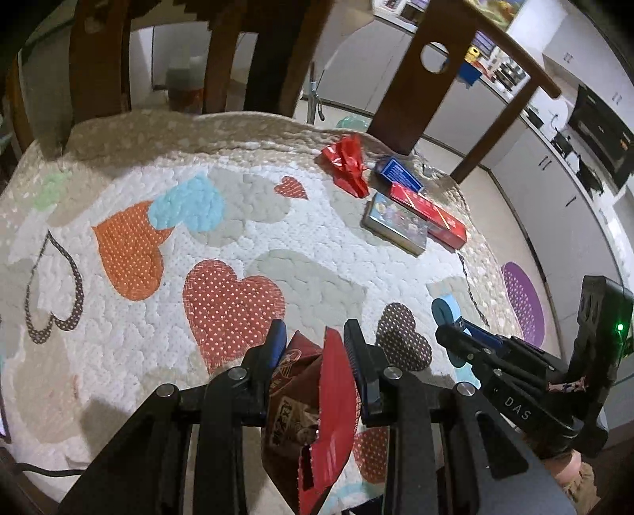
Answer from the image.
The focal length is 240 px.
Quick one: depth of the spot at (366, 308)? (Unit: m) 0.238
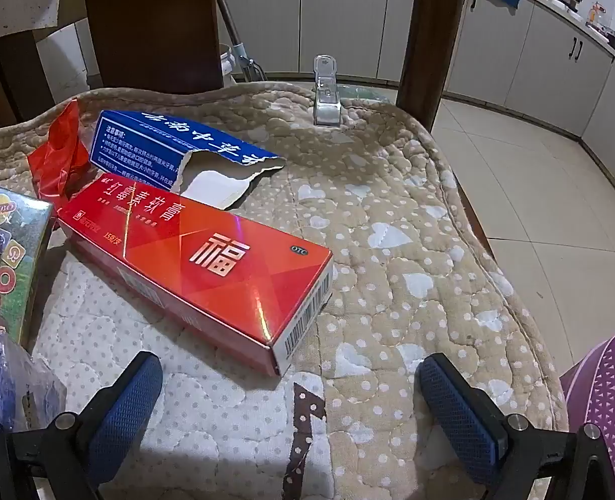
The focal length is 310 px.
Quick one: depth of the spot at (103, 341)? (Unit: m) 0.093
